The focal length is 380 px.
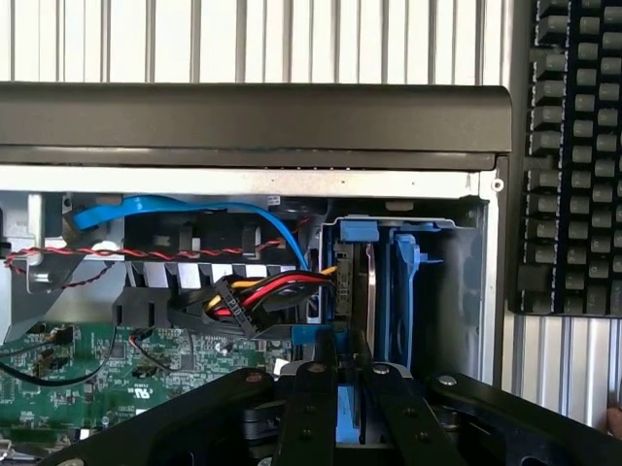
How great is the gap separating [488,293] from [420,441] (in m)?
0.102

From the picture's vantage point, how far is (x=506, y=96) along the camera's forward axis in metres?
0.154

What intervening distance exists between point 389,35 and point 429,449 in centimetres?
34.4

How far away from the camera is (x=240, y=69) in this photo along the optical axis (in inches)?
13.23

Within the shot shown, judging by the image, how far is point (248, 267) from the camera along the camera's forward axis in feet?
0.740

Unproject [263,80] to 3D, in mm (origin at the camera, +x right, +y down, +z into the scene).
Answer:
(-41, -139, 336)

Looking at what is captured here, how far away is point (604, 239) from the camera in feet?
0.943

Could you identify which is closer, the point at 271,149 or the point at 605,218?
the point at 271,149

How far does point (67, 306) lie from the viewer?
327mm

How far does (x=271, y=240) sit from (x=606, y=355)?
0.314 meters

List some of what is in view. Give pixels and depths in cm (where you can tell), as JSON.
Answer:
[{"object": "green motherboard", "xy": [78, 378], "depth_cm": 31.1}, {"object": "blue cable", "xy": [193, 209]}, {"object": "disk", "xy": [343, 404]}]

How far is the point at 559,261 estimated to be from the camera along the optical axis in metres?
0.293

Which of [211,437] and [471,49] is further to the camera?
[471,49]

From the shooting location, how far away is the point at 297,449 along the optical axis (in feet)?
0.225

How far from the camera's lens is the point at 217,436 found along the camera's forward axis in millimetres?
90

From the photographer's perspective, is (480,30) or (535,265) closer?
(535,265)

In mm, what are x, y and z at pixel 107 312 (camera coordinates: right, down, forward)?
(-175, 65, 327)

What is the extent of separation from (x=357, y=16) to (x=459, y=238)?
9.65 inches
